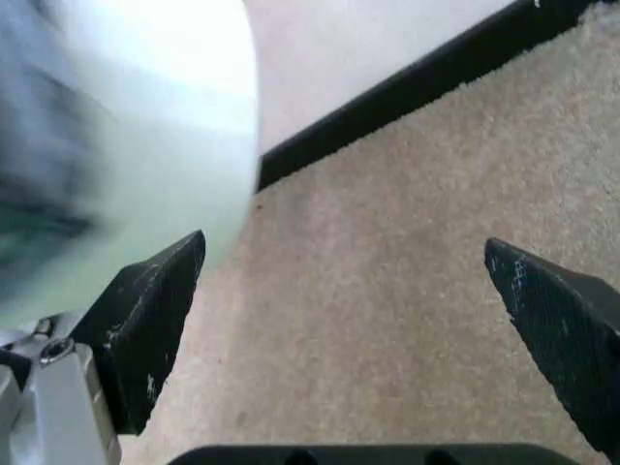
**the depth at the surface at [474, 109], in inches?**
15.0in

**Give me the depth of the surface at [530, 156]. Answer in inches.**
12.5in

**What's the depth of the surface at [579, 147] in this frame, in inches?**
11.5in

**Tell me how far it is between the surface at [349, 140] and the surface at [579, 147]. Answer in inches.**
11.2in

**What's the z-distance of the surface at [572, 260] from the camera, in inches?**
10.4in

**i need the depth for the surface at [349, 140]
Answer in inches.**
19.6in

